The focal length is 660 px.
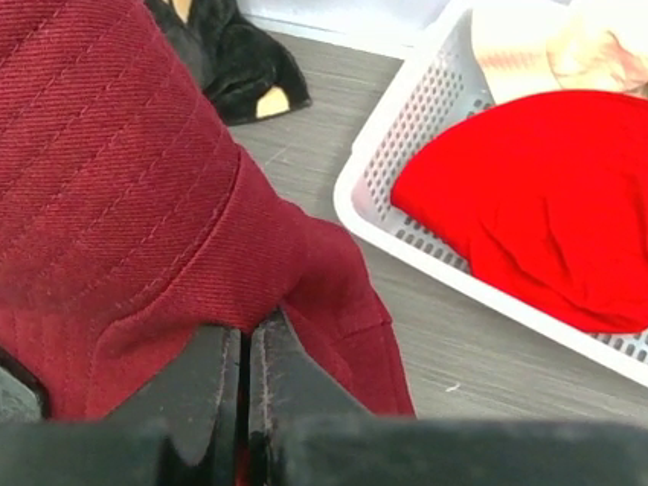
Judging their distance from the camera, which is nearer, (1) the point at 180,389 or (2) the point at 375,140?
(1) the point at 180,389

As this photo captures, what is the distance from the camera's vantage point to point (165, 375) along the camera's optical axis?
9.5 cm

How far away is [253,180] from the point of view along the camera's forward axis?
0.13 meters

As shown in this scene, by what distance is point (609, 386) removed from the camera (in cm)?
56.1

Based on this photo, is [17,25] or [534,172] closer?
[17,25]

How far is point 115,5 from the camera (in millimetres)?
106

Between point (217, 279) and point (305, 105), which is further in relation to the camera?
point (305, 105)

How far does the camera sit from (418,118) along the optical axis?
1.915 feet

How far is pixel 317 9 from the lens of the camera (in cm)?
69.8

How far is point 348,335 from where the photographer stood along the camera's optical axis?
0.505 ft

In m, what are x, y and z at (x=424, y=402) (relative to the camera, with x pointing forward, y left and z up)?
(0.563, -0.082, -0.133)

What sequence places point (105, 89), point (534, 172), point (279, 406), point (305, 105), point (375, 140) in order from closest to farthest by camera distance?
point (279, 406) → point (105, 89) → point (375, 140) → point (534, 172) → point (305, 105)

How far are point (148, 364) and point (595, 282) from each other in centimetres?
50.9

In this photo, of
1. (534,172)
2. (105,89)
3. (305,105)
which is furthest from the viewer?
(305,105)

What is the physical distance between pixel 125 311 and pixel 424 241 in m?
0.49

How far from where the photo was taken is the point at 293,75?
0.68 metres

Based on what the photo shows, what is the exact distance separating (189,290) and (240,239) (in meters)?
0.01

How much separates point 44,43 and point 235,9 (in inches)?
24.65

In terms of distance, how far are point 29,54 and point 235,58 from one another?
0.59 m

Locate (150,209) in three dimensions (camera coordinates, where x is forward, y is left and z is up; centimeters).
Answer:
(11.2, 3.0, 0.6)

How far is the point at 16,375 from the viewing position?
0.595 ft

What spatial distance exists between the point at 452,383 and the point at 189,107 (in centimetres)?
49.0

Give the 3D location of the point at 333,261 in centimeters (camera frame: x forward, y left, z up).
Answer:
(14.3, -0.2, -0.4)
